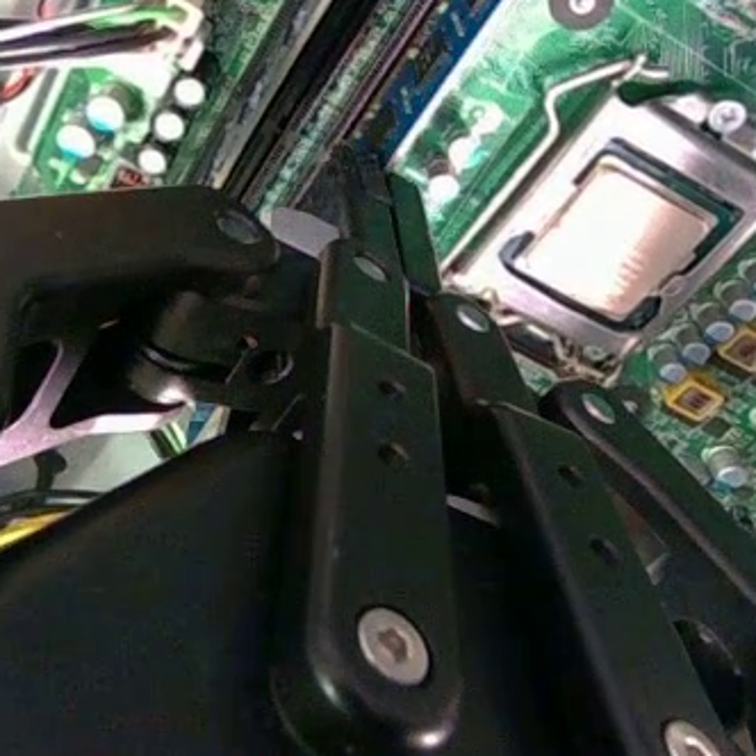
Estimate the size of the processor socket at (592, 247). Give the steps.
Physical size: about 5.6 cm
Endpoints: (524, 318), (705, 132)
Apparent size = sqrt((705 - 524)^2 + (318 - 132)^2) = 260 px
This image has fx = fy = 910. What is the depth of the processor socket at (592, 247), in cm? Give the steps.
Depth = focal length * physical size / apparent size = 910 * 5.6 / 260 = 19.6 cm
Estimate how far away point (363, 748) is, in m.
0.06
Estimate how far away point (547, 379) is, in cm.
22.1
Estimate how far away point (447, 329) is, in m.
0.13
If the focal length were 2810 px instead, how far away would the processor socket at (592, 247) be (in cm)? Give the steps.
Depth = focal length * physical size / apparent size = 2810 * 5.6 / 260 = 60.5 cm
